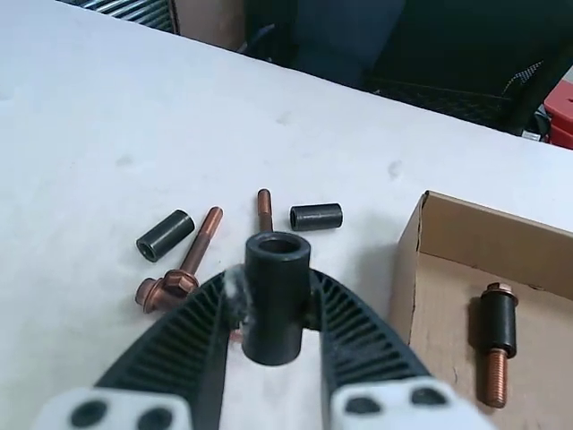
Query: How wide is the upright sleeve @ (273, 308), so I know how far to open the claw? Report lengths in millimetres. Format: JSON
Result: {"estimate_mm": 19}
Query: Give the true size of the upright sleeve @ (273, 308) along its longest axis. Report lengths in millimetres. Format: JSON
Result: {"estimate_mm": 41}
Query: Camera-to-upright sleeve @ (273, 308) range? Report lengths in millimetres. Format: JSON
Result: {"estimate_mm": 118}
